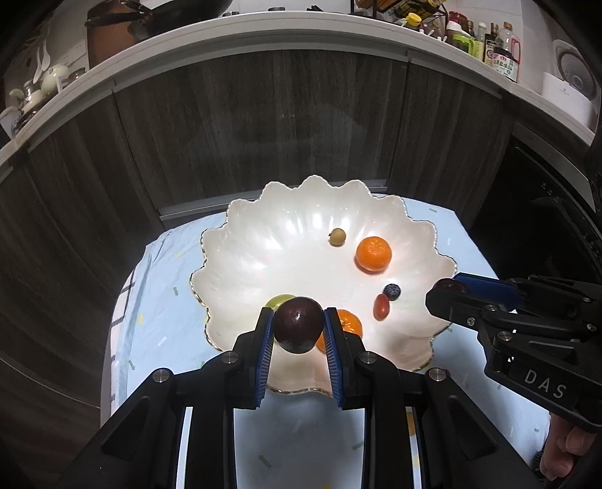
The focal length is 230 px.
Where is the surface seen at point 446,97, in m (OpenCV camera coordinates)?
(0.352, -0.372, 0.365)

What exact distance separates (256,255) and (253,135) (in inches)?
10.46

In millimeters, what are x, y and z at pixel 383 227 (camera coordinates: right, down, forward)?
(119, -40, 307)

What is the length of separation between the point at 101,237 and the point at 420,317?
764 millimetres

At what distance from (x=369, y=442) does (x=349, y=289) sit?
23.5 centimetres

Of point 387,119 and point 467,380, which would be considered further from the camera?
point 387,119

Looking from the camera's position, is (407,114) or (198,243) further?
(407,114)

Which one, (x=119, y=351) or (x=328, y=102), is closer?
(x=119, y=351)

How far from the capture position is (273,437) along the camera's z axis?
6.65 inches

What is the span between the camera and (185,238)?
34.0 cm

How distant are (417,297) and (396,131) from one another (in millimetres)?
394

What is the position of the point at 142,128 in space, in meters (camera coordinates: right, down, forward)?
(-0.308, -0.252, 0.332)

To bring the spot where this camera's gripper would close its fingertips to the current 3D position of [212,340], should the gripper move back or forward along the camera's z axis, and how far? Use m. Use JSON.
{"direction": "forward", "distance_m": 0.039}

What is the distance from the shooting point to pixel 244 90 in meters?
0.34

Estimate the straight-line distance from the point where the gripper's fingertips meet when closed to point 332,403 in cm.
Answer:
13.2

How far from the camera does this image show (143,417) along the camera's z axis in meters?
0.05

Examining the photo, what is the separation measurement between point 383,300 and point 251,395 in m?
0.21

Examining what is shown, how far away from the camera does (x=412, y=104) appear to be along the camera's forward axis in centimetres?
38.5

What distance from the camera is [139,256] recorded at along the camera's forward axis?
0.58 m

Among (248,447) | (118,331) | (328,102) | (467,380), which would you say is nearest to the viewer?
(248,447)

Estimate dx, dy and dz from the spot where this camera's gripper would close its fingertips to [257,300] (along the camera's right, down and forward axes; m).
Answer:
(-0.047, 0.018, 0.135)

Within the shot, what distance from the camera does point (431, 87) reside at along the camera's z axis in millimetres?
350

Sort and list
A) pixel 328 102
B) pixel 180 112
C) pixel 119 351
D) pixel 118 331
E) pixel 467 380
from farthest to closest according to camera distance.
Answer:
pixel 328 102 → pixel 180 112 → pixel 118 331 → pixel 119 351 → pixel 467 380

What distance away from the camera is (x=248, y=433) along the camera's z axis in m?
0.17

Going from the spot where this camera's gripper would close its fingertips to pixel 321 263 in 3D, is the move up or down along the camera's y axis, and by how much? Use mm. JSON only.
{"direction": "up", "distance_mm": 24}

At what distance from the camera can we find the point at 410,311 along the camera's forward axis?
24.0 cm

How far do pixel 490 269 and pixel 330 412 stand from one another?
1.053ft
